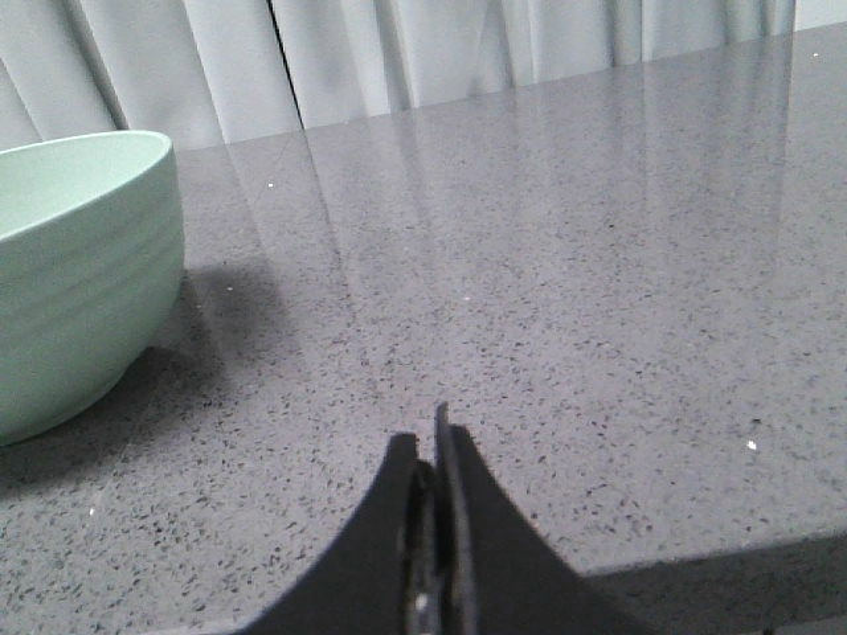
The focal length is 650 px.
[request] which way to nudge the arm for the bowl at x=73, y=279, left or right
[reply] left
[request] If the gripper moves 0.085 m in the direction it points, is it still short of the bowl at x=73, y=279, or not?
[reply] Yes.
